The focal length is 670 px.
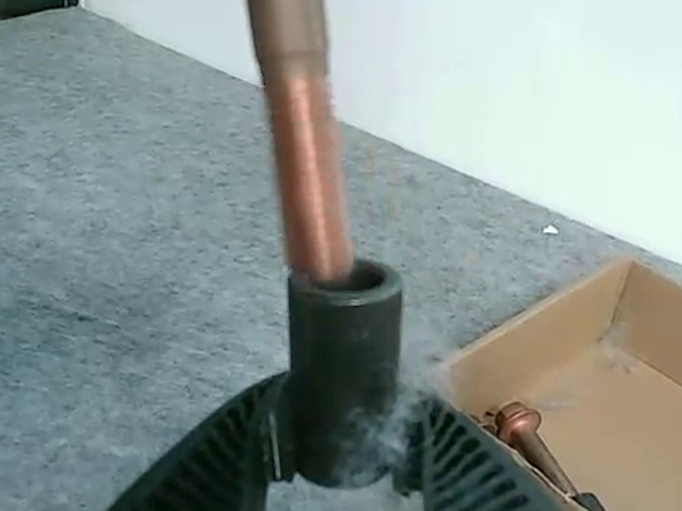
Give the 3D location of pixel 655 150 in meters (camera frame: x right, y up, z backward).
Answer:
(0.206, 0.069, -0.433)

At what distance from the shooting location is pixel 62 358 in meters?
0.303

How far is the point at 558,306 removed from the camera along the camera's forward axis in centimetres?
30.0

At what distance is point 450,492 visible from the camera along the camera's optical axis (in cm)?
9.7

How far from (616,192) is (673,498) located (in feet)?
0.793

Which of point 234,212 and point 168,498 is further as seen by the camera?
point 234,212

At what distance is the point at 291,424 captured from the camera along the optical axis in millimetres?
113

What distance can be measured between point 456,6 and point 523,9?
0.051 meters

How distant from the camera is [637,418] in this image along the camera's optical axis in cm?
30.9

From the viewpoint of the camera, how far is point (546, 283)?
1.321 feet

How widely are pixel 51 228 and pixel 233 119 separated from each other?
0.660 feet

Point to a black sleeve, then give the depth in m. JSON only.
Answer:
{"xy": [343, 366], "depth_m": 0.105}

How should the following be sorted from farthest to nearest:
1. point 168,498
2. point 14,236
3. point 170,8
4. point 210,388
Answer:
1. point 170,8
2. point 14,236
3. point 210,388
4. point 168,498

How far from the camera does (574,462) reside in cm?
28.3

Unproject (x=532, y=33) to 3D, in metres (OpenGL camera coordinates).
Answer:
(0.130, 0.150, -0.453)

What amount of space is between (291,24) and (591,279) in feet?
0.835

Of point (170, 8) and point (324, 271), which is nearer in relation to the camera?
point (324, 271)

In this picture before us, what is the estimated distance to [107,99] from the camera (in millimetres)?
550
